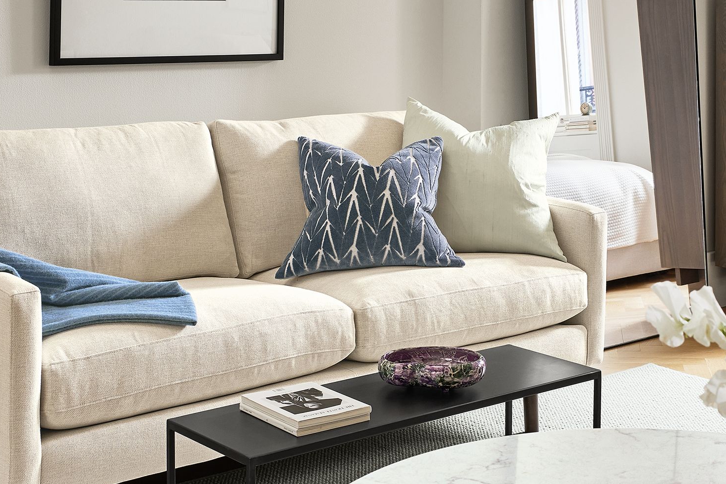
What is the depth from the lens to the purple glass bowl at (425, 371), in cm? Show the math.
Edges: (378, 368), (486, 368)
Physical size across the view ≈ 23.8 cm
Size in the image = 486 - 378 = 108 px
Focal length ≈ 1210 px
Distance = focal length · physical size / size in the image = 1210 · 23.8 / 108 = 266.6 cm
